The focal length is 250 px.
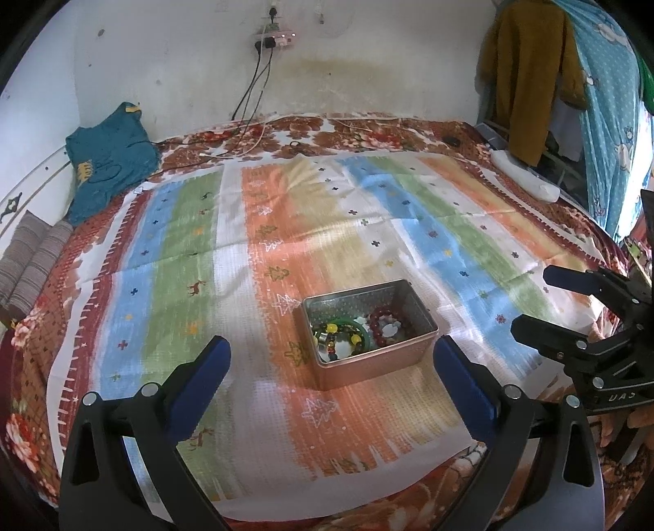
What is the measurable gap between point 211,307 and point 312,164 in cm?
53.4

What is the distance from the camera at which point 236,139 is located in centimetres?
84.4

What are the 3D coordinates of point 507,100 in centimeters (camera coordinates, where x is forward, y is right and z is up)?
(80.7, 88.7, 84.9)

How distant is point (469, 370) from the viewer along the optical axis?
0.258 feet

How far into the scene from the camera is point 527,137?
76.4 centimetres

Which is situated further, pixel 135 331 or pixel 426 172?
pixel 426 172

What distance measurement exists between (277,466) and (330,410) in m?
0.09

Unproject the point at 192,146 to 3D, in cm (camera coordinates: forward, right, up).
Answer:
(79.4, -54.8, 48.5)

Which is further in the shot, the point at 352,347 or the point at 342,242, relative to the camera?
the point at 342,242

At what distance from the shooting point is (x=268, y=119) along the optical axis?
3.051ft

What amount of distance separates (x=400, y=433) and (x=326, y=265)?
0.29m

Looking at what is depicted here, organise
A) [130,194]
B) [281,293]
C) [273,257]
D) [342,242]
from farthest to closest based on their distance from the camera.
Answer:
[130,194] → [342,242] → [273,257] → [281,293]

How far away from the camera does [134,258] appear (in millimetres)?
400

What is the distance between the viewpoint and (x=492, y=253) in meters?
0.48

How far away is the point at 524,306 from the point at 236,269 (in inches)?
20.78

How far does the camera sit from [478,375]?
75 mm

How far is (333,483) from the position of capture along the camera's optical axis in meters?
0.17

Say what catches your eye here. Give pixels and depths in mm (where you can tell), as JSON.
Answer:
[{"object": "red bead bracelet", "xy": [390, 323]}, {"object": "tin", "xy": [368, 360], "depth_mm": 244}, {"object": "striped cloth", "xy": [286, 229], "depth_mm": 489}]
